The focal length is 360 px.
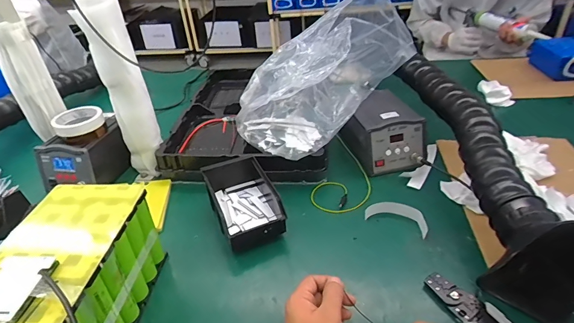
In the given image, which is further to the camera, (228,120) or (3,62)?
(228,120)

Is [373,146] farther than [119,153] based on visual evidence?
No

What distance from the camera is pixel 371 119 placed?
736 mm

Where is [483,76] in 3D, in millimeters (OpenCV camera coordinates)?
(584, -254, 1075)

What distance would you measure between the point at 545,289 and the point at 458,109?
13.72 inches

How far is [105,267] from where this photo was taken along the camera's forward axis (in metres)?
0.432

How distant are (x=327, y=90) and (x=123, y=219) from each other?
1.592 ft

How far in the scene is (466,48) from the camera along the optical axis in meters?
1.478

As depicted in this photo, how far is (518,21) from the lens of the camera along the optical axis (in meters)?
1.262

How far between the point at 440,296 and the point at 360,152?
1.108ft

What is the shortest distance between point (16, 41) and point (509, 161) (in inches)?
34.74

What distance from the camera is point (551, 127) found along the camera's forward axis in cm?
96.9

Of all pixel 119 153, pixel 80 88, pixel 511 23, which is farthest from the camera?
pixel 511 23

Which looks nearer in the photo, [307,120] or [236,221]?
[236,221]

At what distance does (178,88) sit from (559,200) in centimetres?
101.4

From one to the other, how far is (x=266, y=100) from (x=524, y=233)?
1.512ft

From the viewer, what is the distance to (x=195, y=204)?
70.1 centimetres

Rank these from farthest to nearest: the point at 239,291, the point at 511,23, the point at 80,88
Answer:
the point at 511,23 → the point at 80,88 → the point at 239,291

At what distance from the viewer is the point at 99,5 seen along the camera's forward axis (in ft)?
1.959

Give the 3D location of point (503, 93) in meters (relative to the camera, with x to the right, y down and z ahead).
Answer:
(0.568, -0.180, 0.951)

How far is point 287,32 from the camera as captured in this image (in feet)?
8.343

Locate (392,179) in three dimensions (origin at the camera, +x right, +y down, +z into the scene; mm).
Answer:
(207, 35, 712)

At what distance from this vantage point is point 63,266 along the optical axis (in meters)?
0.404
